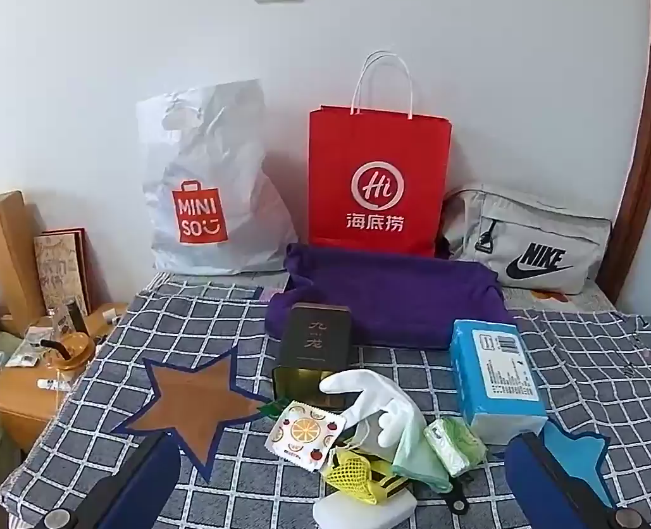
Q: What's the distance to the surface at x=381, y=214 from the camera position?
A) 154mm B) 654mm C) 1348mm D) 317mm
A: B)
Q: The surface at x=353, y=490 from the surface at x=142, y=74, distance?
A) 512mm B) 791mm
A: B)
Q: Is the camera more than 560mm away from the surface at x=80, y=170?
A) Yes B) No
A: A)
